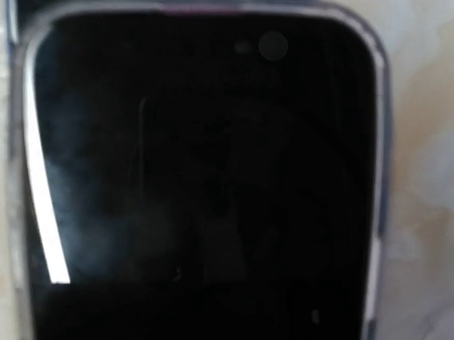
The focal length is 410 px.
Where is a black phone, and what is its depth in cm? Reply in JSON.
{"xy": [201, 151], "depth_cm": 8.8}
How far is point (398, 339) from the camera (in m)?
0.103
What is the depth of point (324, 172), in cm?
9.0
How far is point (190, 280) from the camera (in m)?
0.090
